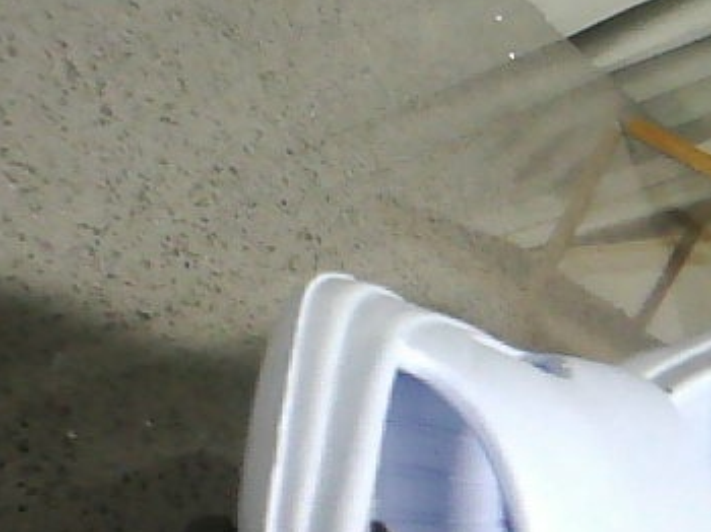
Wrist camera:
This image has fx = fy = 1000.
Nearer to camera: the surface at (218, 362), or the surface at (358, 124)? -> the surface at (218, 362)
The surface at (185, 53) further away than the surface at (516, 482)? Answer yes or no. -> yes
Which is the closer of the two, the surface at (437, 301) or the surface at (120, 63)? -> the surface at (120, 63)
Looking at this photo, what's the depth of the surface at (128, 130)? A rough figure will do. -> 12 inches
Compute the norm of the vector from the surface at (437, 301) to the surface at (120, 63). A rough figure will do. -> 8 inches
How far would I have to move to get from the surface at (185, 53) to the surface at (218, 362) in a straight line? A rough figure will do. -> 4 inches
